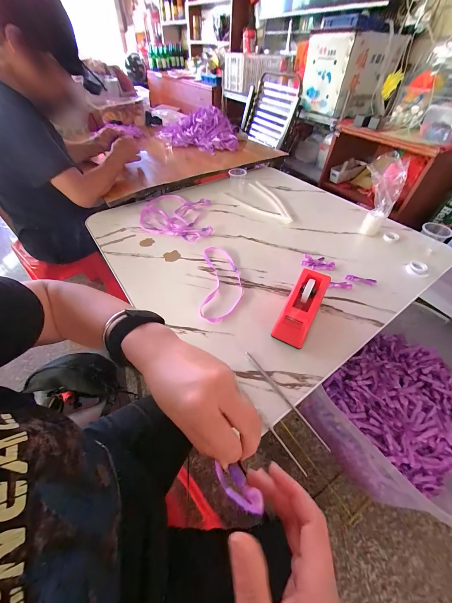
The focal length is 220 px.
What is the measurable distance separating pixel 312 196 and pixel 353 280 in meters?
0.459

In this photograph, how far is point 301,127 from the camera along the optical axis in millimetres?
1930

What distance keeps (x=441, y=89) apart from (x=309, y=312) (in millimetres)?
1950

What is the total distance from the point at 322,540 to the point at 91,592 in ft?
0.540

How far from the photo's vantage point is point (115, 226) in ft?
2.354

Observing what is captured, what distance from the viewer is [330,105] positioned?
57.71 inches

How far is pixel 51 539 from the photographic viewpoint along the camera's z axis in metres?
0.157

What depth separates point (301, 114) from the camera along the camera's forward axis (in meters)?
1.663

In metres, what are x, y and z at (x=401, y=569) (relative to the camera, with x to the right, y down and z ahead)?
(0.583, 0.892, 0.743)

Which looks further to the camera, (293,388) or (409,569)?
(409,569)

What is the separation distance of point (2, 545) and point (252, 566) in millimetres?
161

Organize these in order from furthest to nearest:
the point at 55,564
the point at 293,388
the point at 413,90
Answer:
the point at 413,90 → the point at 293,388 → the point at 55,564

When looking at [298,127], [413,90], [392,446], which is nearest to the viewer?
[392,446]

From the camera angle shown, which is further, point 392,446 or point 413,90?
point 413,90

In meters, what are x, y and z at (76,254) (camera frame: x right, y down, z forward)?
(-0.687, -0.215, 1.029)

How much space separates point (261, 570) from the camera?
130 mm

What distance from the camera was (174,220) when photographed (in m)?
0.735

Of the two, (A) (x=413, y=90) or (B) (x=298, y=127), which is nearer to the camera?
(A) (x=413, y=90)

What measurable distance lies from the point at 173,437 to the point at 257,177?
0.994 metres

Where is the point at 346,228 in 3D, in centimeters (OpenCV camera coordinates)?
(41.3, -25.2, 76.8)

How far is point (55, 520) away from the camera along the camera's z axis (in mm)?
165

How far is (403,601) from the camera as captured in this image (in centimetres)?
70.3

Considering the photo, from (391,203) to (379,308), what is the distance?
29.6cm
